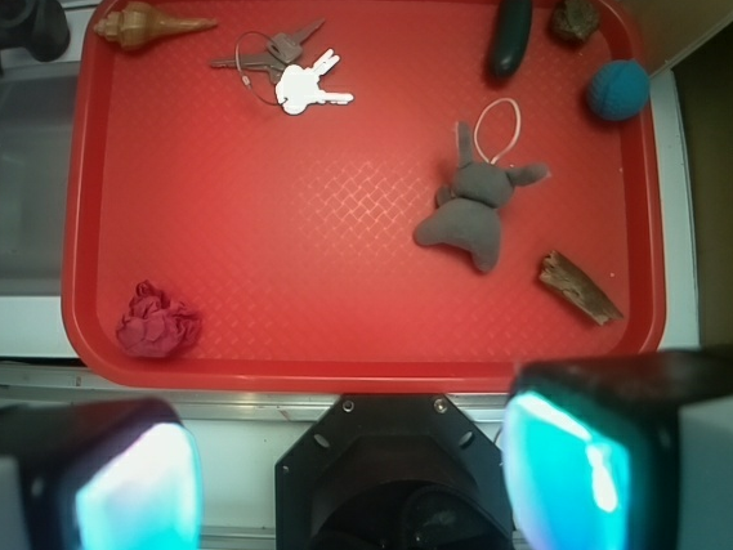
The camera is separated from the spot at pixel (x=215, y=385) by 276 millimetres.
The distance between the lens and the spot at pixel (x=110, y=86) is 302 millimetres.
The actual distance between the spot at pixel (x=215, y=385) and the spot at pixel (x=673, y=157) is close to 378 millimetres.
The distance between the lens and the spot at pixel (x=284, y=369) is 282 millimetres.
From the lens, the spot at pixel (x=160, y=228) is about 294 millimetres away.
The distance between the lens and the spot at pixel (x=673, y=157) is 318 millimetres.
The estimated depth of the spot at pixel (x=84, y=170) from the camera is 285 millimetres.
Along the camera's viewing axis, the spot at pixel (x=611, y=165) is 308 millimetres out.
